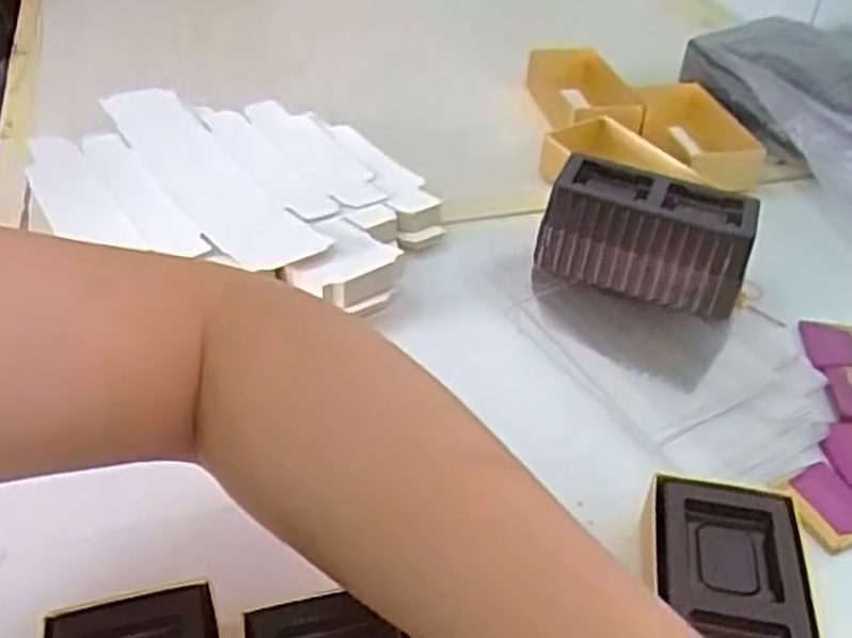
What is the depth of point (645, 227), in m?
0.445
